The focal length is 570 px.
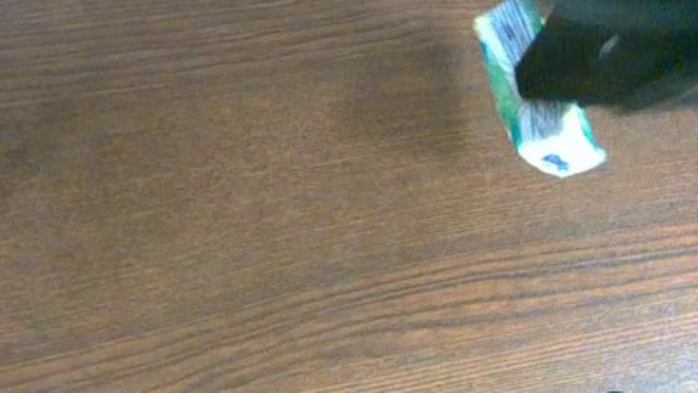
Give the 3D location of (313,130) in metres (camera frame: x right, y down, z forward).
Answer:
(-0.021, -0.037, 0.323)

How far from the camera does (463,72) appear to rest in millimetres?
345

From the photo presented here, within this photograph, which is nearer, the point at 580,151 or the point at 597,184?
the point at 580,151

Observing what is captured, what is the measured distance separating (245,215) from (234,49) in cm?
9.9

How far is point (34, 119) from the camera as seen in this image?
30.5cm

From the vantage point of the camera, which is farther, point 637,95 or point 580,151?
point 580,151

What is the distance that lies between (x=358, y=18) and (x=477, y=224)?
0.462 feet

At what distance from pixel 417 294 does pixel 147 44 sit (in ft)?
0.683

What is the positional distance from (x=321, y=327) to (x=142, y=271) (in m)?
0.099

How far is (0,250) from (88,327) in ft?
0.203

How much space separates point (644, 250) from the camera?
328mm

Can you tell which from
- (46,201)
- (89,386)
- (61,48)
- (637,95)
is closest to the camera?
(637,95)

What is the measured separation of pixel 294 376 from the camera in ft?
0.936

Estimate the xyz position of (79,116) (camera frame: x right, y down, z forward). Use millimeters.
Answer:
(-149, -44, 308)

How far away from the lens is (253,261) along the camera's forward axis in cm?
29.9

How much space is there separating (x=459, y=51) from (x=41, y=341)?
0.928 feet

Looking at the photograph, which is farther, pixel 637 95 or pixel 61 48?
pixel 61 48

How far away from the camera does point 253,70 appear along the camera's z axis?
328 mm

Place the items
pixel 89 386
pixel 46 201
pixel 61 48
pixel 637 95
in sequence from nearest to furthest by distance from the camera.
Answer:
1. pixel 637 95
2. pixel 89 386
3. pixel 46 201
4. pixel 61 48

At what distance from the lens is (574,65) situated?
0.725 feet

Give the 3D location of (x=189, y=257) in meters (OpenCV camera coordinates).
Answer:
(-0.085, 0.032, 0.295)

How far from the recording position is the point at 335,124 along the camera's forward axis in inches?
12.82

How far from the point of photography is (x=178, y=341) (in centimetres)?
28.3
